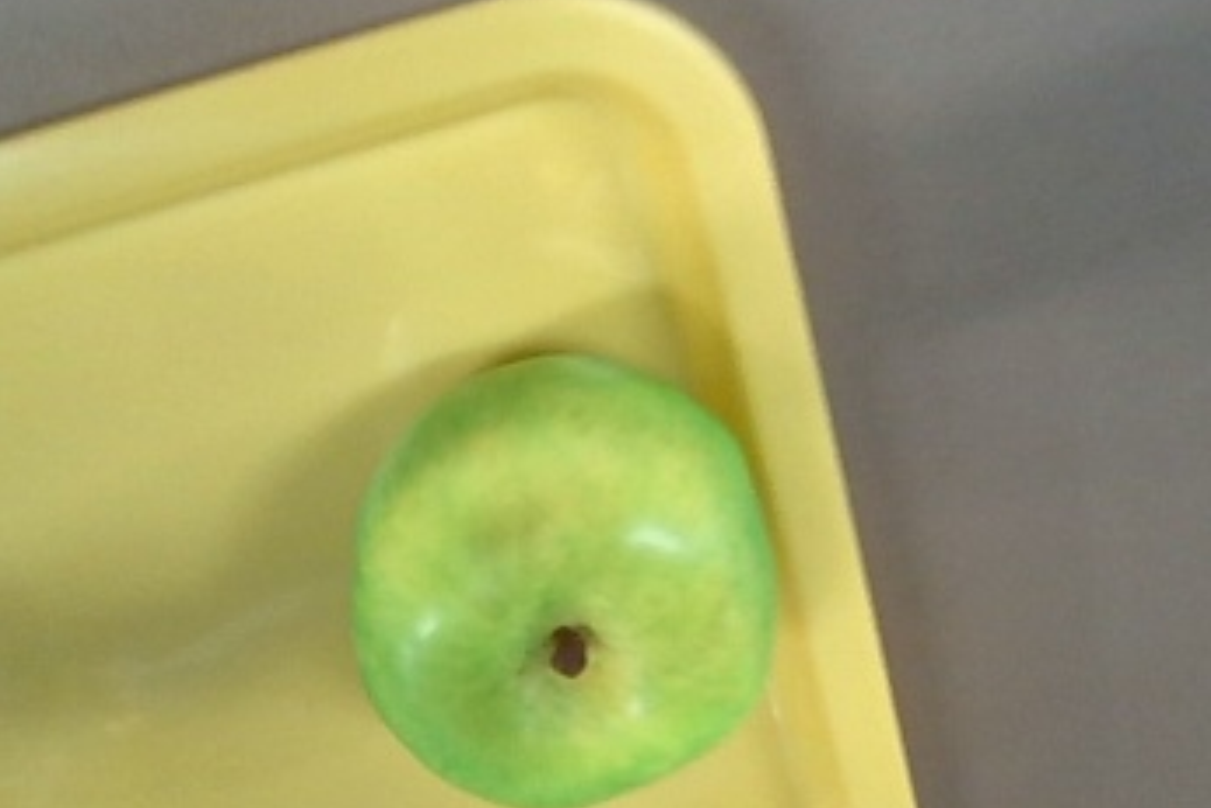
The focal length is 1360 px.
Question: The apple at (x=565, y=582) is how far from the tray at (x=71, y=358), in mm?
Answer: Approximately 114 mm.

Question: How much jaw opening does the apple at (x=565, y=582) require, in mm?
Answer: Approximately 74 mm.

